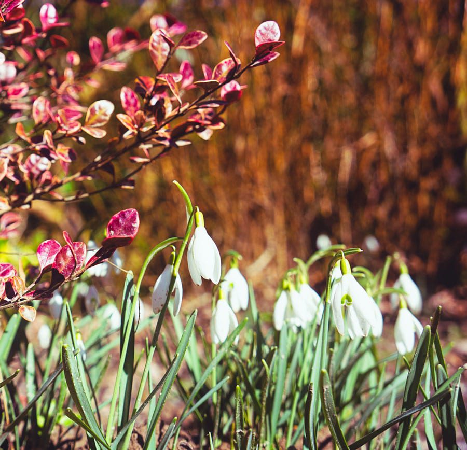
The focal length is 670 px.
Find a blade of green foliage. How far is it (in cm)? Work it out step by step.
Pixel: (128, 353)
Opposite edges: (119, 431), (129, 272)
Size in pixels = sqrt((129 - 119)**2 + (431 - 272)**2) = 159 px
Actual size ~ 6.4 cm
Depth = focal length * actual size / size in pixels = 670 * 6.4 / 159 = 27.0 cm
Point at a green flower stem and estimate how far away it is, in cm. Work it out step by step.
Pixel: (128, 332)
Opposite edges: (107, 441), (163, 240)
Size in pixels = sqrt((163 - 107)**2 + (441 - 240)**2) = 209 px
Actual size ~ 8.2 cm
Depth = focal length * actual size / size in pixels = 670 * 8.2 / 209 = 26.3 cm
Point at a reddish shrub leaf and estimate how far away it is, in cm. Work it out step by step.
Pixel: (159, 48)
Opposite edges: (157, 28), (160, 69)
Size in pixels = sqrt((160 - 157)**2 + (69 - 28)**2) = 41 px
Actual size ~ 1.7 cm
Depth = focal length * actual size / size in pixels = 670 * 1.7 / 41 = 27.8 cm
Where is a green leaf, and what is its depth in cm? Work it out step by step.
Pixel: (79, 391)
Opposite edges: (62, 347), (99, 441)
Size in pixels = sqrt((99 - 62)**2 + (441 - 347)**2) = 101 px
Actual size ~ 3.7 cm
Depth = focal length * actual size / size in pixels = 670 * 3.7 / 101 = 24.5 cm
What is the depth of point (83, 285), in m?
0.352
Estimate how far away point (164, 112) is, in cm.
28.4
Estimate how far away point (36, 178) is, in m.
0.314
